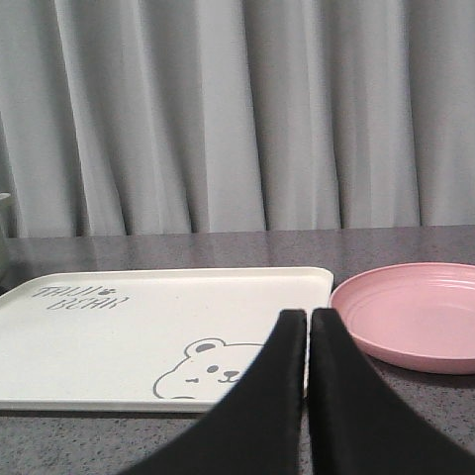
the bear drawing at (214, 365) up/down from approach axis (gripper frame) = 18.7 cm down
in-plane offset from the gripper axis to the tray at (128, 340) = 16.7 cm left; 20.0 cm down
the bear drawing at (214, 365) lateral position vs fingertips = 7.6 cm left
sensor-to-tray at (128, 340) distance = 46.4 cm
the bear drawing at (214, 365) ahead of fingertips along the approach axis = 23.8 cm
